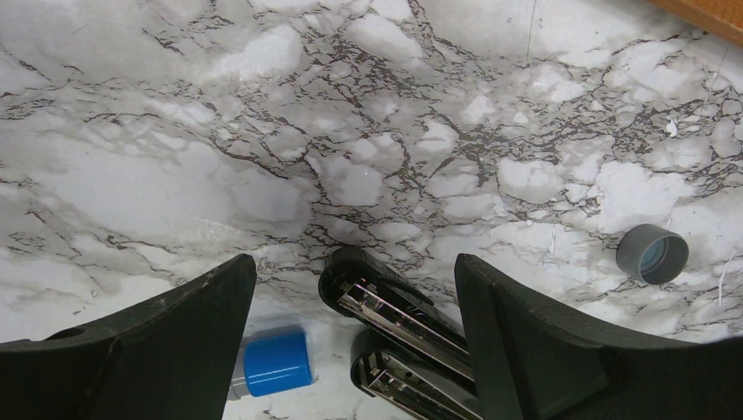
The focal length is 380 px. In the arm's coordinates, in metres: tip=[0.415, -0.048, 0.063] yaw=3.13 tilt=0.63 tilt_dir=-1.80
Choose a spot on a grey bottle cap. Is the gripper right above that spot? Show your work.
Grey bottle cap: at (654, 249)
Spot straight below the gripper: (345, 227)
Gap right in the image ≈ 0.183 m
Gap up in the image ≈ -0.020 m
Image right, in the arm's axes = (cos(yaw), sin(yaw)) = (cos(3.13), sin(3.13)) = (-1.000, 0.012)
Image up, in the arm's axes = (-sin(yaw), cos(yaw)) = (-0.012, -1.000)
Move = gap right * image right + gap up * image up = 0.183 * (-1.000, 0.012) + (-0.020) * (-0.012, -1.000) = (-0.183, 0.022) m
Goal = tip + move = (0.415, -0.048) + (-0.183, 0.022) = (0.232, -0.026) m
Distance to move = sqrt((-0.183)^2 + 0.022^2) = 0.184 m
Lined up (within 0.02 m)? 0.184 >= 0.02, so no
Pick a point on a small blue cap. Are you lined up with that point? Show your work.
Small blue cap: at (277, 360)
Spot straight below the gripper: (345, 227)
Gap right in the image ≈ -0.036 m
Gap up in the image ≈ -0.061 m
Image right, in the arm's axes = (cos(yaw), sin(yaw)) = (cos(3.13), sin(3.13)) = (-1.000, 0.012)
Image up, in the arm's axes = (-sin(yaw), cos(yaw)) = (-0.012, -1.000)
Move = gap right * image right + gap up * image up = -0.036 * (-1.000, 0.012) + (-0.061) * (-0.012, -1.000) = (0.037, 0.061) m
Goal = tip + move = (0.415, -0.048) + (0.037, 0.061) = (0.452, 0.013) m
Distance to move = sqrt(0.037^2 + 0.061^2) = 0.071 m
Lined up (within 0.02 m)? 0.071 >= 0.02, so no
